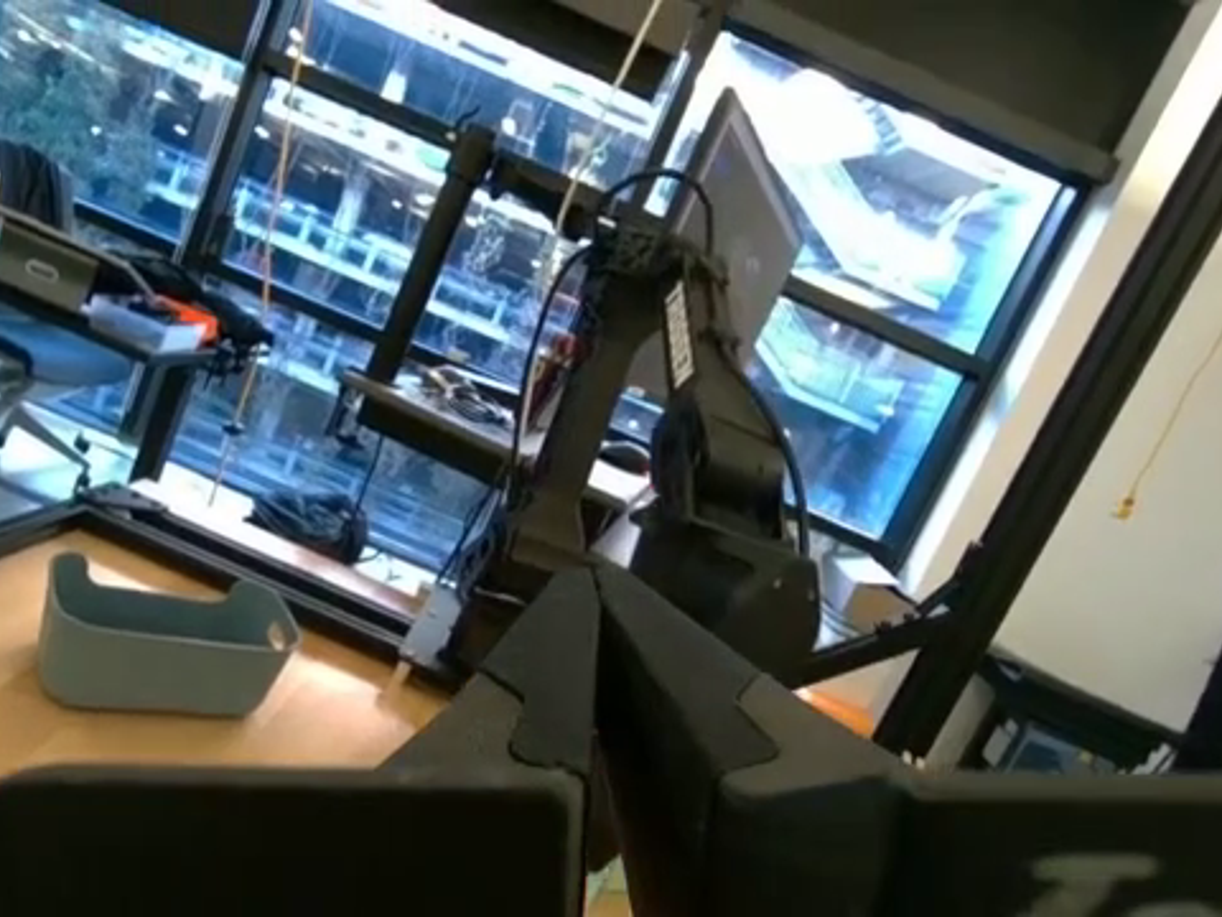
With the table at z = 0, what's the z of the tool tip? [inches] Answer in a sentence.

To bring its tips level with the table, the hand must descend 11.7 inches.

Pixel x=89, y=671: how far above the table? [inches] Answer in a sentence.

Relative to the table, the height of pixel x=89, y=671 is 1.1 inches.

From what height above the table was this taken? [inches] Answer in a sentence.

The lens's height over the table is 13.1 inches.

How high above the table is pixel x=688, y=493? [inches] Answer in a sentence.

Relative to the table, the height of pixel x=688, y=493 is 10.3 inches.

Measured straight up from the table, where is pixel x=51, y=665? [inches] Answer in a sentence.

Measured up from the table, pixel x=51, y=665 is at 0.8 inches.

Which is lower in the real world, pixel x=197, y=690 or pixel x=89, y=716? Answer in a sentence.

The one that's lower is pixel x=89, y=716.

